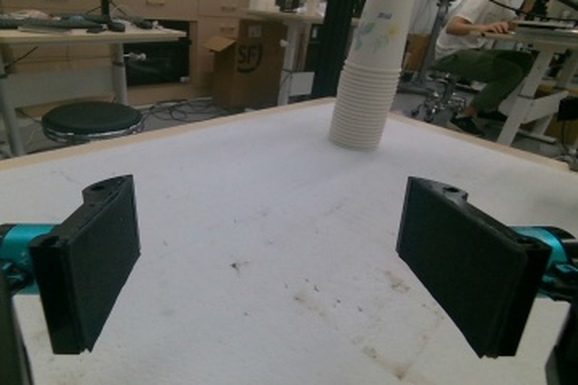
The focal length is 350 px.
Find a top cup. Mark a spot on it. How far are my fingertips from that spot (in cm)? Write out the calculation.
Where the fingertips would meet: at (267, 215), depth ≈ 11.4 cm
Top cup: at (381, 36), depth ≈ 40.9 cm
Forward = object depth − fingertip depth = 40.9 − 11.4 = 29.5 cm
Right of the fingertips ≈ 16.0 cm
Down from the fingertips ≈ -19.2 cm
Straight-line distance = √(forward² + right² + down²) = √(29.5² + 16.0² + (-19.2)²) = 38.7 cm
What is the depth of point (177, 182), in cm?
35.5
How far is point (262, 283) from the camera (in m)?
0.24
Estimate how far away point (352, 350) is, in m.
0.20
